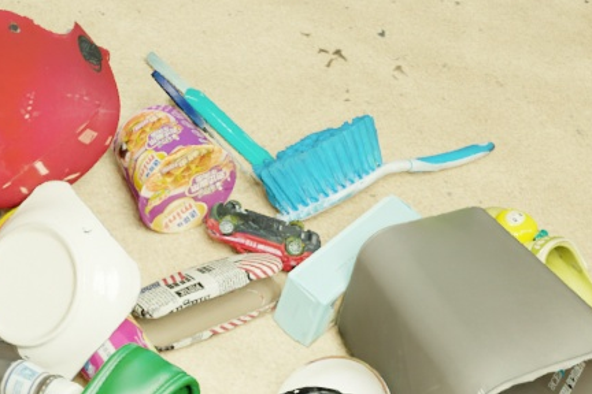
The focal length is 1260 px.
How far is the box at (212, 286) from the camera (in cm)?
121.3
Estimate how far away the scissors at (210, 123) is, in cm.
134.7
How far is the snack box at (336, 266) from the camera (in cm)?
126.6
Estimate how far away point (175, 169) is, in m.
1.24
